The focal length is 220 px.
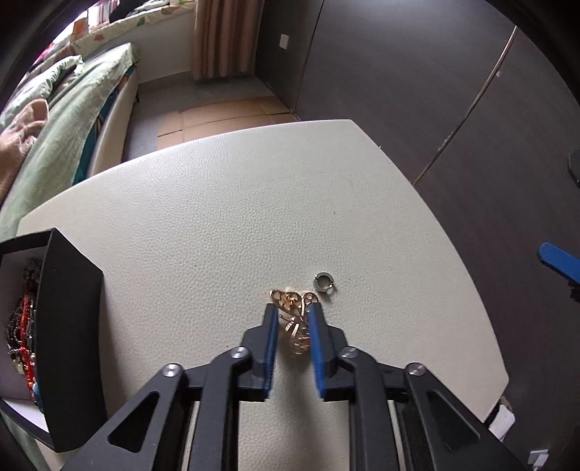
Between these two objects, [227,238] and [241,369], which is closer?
[241,369]

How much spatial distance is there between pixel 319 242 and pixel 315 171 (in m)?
0.07

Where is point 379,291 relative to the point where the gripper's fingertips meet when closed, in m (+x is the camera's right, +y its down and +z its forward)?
(0.060, -0.008, 0.012)

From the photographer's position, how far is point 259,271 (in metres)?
0.14

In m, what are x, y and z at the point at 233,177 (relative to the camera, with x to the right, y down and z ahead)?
(-0.046, -0.059, 0.165)

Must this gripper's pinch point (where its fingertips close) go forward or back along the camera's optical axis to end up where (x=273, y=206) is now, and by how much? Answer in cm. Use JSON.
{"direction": "forward", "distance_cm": 2.8}

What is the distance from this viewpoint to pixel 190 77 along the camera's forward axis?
1028mm

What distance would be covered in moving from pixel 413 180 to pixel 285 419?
2.048ft

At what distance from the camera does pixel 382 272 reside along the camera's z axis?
0.15m

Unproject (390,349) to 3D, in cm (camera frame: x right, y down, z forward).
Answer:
(6.4, 6.3, 12.5)

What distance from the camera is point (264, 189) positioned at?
0.17m

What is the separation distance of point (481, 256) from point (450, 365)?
0.44 metres

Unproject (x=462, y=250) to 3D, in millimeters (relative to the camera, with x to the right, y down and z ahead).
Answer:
(434, -3, 448)

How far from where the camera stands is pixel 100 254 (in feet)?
0.39

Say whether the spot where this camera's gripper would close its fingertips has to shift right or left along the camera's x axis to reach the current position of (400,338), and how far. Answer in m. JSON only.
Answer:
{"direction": "right", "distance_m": 0.073}

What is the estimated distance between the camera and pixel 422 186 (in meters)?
0.51

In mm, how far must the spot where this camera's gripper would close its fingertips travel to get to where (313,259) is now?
36

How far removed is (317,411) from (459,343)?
124 millimetres

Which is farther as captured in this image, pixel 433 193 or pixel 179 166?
pixel 433 193

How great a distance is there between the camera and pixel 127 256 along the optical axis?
12.2cm

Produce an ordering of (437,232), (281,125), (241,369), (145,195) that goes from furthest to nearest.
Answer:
(281,125) → (437,232) → (145,195) → (241,369)

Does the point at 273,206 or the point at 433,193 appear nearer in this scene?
the point at 273,206

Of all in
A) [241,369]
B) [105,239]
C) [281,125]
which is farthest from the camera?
[281,125]

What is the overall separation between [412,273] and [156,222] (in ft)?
0.63

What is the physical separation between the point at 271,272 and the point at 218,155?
0.12 meters

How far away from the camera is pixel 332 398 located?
65 mm

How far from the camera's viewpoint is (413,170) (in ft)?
1.70
